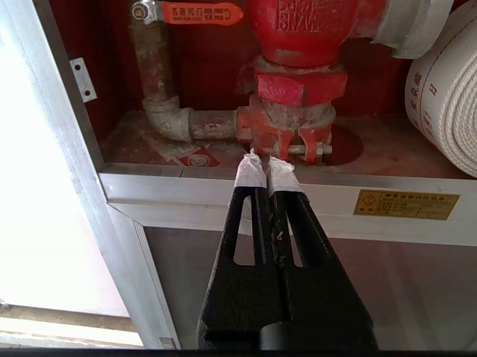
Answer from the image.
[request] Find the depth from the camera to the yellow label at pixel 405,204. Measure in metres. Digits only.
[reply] 0.321
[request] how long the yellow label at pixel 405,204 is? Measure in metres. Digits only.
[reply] 0.093
